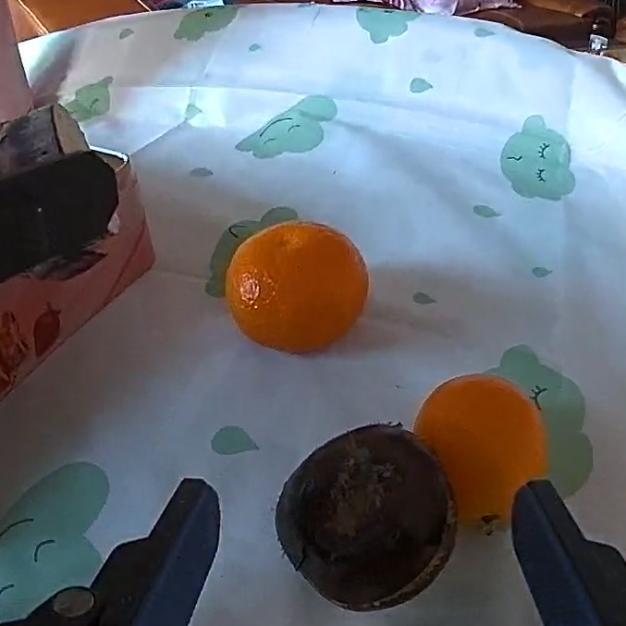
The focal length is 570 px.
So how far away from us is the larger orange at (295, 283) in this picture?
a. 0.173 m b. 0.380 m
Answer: a.
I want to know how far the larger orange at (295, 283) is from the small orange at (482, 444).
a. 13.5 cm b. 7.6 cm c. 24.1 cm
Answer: b.
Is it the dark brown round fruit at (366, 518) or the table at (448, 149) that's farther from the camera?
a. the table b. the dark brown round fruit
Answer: a.
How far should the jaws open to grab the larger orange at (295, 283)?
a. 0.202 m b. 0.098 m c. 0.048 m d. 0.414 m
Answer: c.
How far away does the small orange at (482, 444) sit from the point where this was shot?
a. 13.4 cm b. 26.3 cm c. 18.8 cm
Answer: a.
